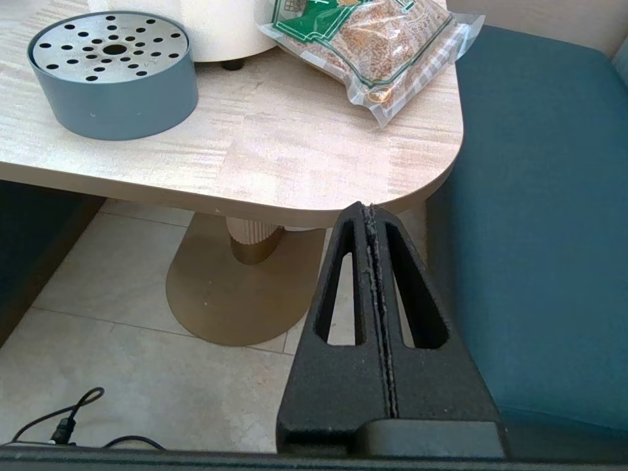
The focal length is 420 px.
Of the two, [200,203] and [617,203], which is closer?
[200,203]

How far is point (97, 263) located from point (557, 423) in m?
1.042

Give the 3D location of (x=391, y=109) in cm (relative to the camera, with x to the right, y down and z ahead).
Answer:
(6.6, -10.7, 35.5)

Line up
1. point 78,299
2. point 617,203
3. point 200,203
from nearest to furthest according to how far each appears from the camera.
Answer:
point 200,203 < point 617,203 < point 78,299

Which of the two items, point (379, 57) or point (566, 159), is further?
point (566, 159)

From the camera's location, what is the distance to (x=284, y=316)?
1035 mm

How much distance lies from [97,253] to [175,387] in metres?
0.437

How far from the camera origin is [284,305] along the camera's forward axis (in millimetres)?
1062

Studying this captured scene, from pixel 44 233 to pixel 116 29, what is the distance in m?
0.764

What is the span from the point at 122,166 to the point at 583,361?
584mm

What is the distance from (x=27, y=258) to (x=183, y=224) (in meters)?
0.370

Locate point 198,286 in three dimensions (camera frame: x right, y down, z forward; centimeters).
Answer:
(-29.2, 13.0, 108.0)

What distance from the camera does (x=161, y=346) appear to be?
0.954 meters

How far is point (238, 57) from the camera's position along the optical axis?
15.82 inches

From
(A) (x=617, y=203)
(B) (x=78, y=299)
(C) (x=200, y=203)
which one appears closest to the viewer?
(C) (x=200, y=203)

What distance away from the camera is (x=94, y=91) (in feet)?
0.985

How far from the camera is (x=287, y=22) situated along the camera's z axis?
0.386m

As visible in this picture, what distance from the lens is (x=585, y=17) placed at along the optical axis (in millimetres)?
1244

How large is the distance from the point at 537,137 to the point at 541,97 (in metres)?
0.157

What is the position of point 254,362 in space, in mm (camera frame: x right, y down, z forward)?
(-132, 281, 935)

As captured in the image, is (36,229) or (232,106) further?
(36,229)

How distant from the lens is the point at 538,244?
663mm

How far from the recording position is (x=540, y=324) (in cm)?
56.8
